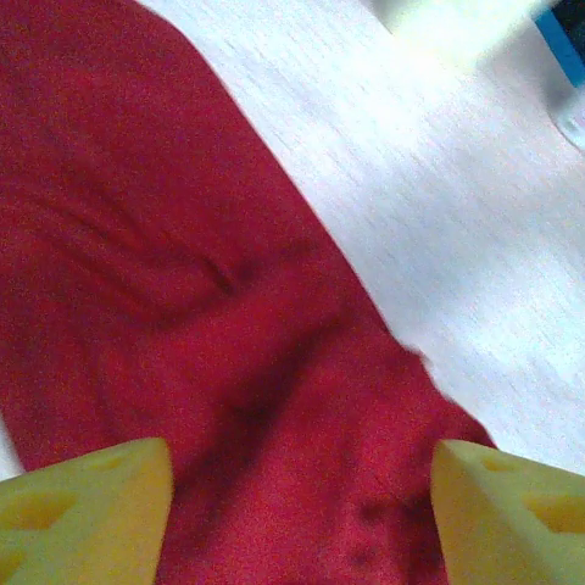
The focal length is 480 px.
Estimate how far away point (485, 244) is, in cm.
40.7
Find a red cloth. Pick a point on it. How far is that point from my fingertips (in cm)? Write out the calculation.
Where the fingertips would meet: pixel (298, 466), depth ≈ 9.3 cm
Red cloth: pixel (148, 283), depth ≈ 25.3 cm
Ahead = object depth − fingertip depth = 25.3 − 9.3 = 16.0 cm
Right of the fingertips ≈ -7.8 cm
Down from the fingertips ≈ -3.9 cm
Total distance = √(ahead² + right² + down²) = √(16.0² + (-7.8)² + (-3.9)²) = 18.2 cm
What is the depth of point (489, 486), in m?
0.070
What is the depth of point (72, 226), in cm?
24.7
